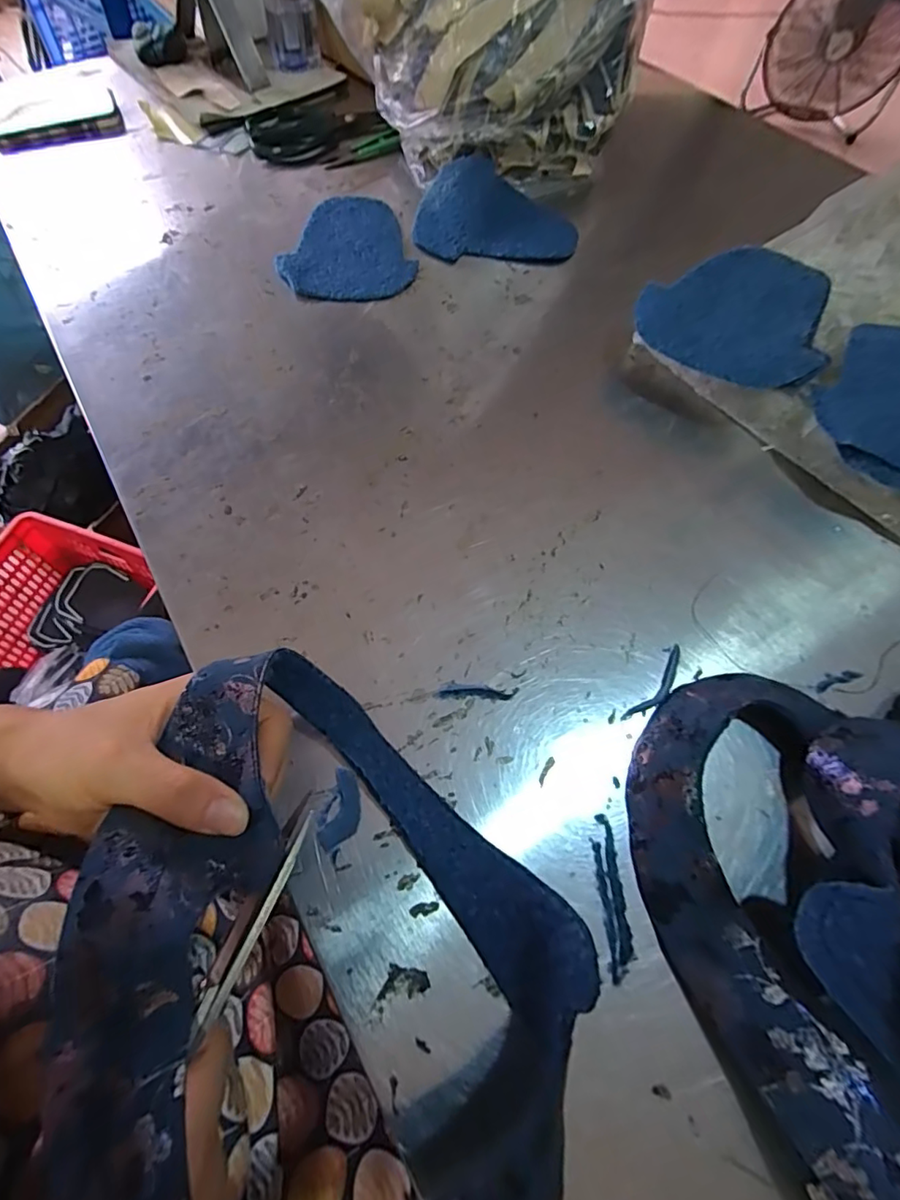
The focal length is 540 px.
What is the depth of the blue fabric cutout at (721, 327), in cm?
40.4
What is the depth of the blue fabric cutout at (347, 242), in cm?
50.7
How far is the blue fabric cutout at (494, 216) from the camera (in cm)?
51.3
